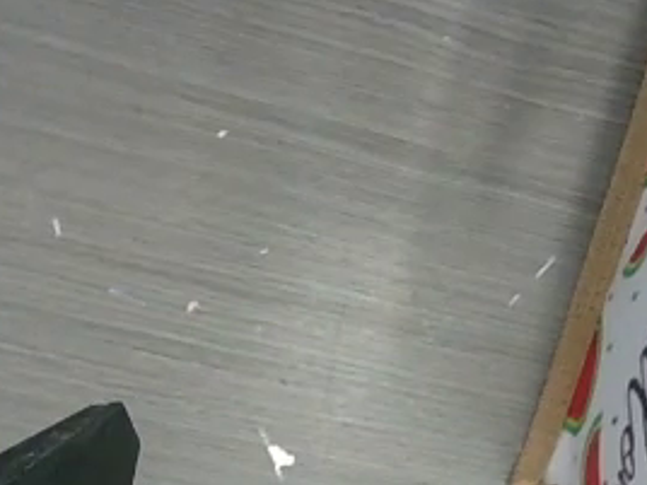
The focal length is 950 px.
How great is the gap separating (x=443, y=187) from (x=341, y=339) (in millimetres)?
71

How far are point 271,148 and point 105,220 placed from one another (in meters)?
0.067

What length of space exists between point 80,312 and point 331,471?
116 mm

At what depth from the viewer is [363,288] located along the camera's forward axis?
36.5 centimetres

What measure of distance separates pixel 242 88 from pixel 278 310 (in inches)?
3.29

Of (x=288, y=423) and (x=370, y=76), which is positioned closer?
(x=370, y=76)

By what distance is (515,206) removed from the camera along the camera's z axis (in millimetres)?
360

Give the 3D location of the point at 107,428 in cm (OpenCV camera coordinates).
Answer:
(-3.1, 2.7, 13.8)

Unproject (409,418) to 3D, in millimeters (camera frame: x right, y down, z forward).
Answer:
(35, 71, 374)

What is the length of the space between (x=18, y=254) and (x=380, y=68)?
150mm

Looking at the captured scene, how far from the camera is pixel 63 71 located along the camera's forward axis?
1.150 ft

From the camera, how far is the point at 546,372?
37.1 cm

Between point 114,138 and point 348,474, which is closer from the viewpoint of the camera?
point 114,138

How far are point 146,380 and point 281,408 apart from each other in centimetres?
5.3

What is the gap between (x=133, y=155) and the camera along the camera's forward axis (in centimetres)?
35.6

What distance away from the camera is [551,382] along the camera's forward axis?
364mm

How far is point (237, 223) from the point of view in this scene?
14.18 inches

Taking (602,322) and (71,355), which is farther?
(71,355)

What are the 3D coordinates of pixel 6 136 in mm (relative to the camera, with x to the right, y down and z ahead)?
(-113, -37, 354)

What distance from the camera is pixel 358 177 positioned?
0.358 meters

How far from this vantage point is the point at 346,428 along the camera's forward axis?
374 mm
